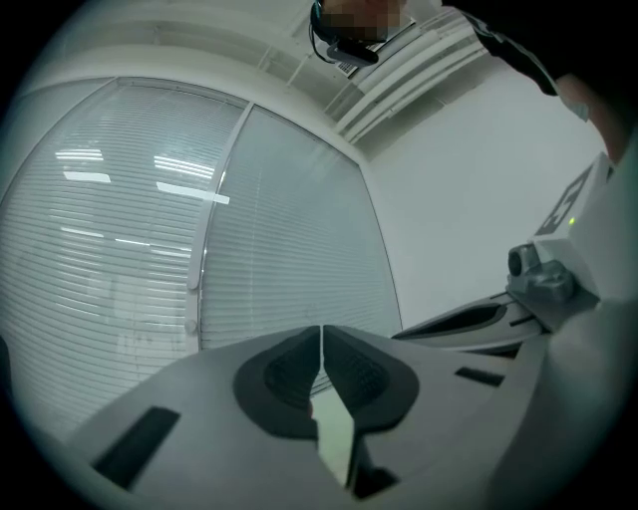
> Looking at this photo, what's the depth of point 292,215 (m)? Digits only.
0.622
> Looking at this photo, what's the depth of point 234,322 (m)? Digits only.
0.367
> Looking at this photo, what's the depth of point 328,360 (m)? Digits only.
0.099
> Looking at this photo, what's the depth of point 257,273 (m)? Digits only.
0.456
> Looking at this photo, what's the depth of point 283,127 (m)? Digits only.
0.832
> Looking at this photo, what's the depth of point 375,227 (m)? Digits only.
1.051
> What's the depth of point 228,173 in this frame (m)? Digits only.
0.495
> How much is the distance from point 228,173 to point 257,273 (m)? Digits only.
0.411
